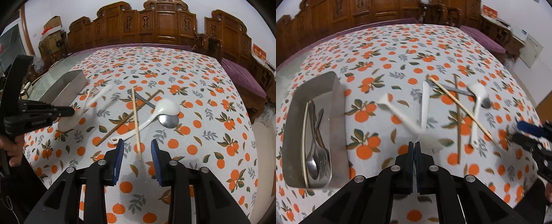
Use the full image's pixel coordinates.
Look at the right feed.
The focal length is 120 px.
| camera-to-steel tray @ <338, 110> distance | 166 millimetres |
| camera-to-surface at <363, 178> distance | 64 millimetres |
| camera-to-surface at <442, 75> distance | 267 millimetres |
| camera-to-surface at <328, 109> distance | 194 millimetres |
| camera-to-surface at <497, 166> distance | 157 millimetres |
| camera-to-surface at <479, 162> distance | 162 millimetres |
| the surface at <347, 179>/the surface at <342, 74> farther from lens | the surface at <342, 74> |
